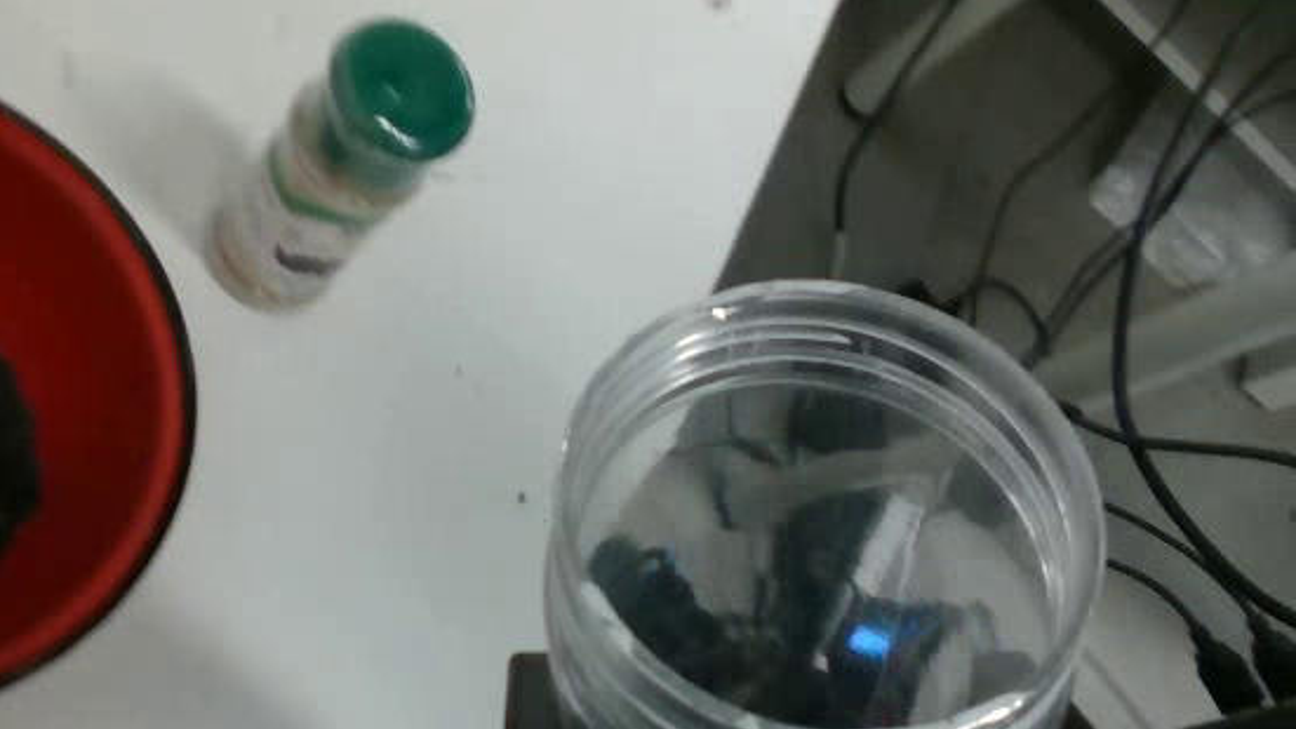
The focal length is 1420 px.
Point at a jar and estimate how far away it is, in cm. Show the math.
Position in the image: (389, 111)
Edge pixels: (285, 125), (392, 210)
Apparent size = sqrt((392 - 285)^2 + (210 - 125)^2) = 137 px
Real size: about 3.3 cm
Depth = focal length * real size / apparent size = 1420 * 3.3 / 137 = 34.2 cm
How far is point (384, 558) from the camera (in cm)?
41.9
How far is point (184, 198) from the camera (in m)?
0.41
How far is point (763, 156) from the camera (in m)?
0.53
